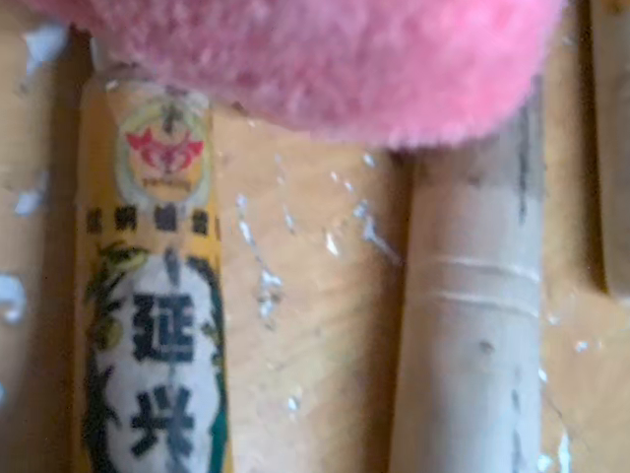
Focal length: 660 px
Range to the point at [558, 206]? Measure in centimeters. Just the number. 17.9
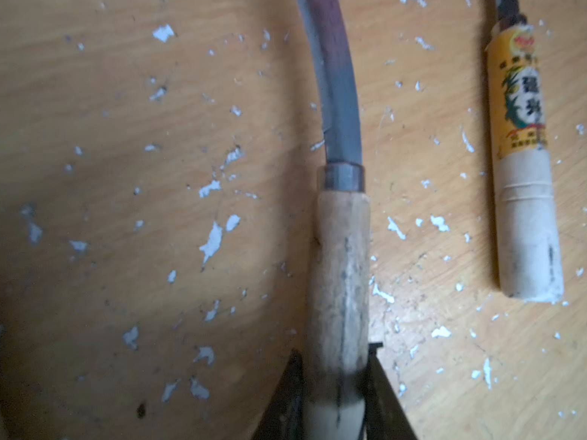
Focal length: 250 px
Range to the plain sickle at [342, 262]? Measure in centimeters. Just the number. 7.8
